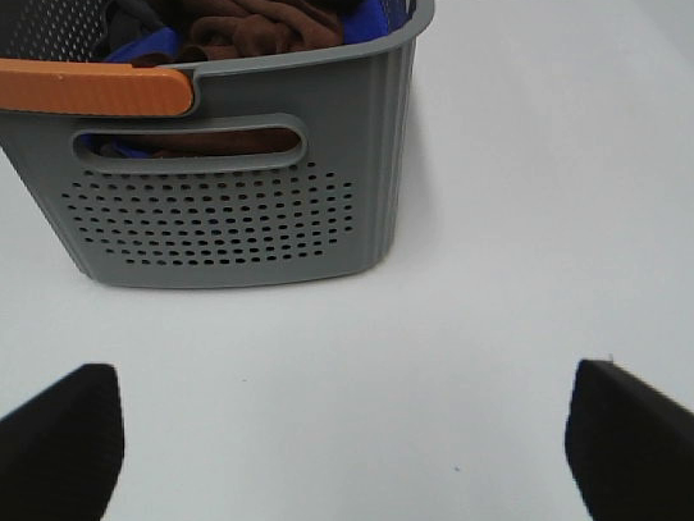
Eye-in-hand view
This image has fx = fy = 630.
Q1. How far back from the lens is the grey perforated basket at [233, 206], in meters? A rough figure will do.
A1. That's 0.37 m.

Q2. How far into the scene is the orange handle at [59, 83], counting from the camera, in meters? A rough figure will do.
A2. 0.29 m from the camera.

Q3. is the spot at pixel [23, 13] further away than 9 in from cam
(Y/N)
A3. Y

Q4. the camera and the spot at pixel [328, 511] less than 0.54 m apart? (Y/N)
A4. Y

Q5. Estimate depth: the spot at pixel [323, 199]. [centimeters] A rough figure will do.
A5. It's 38 cm away.

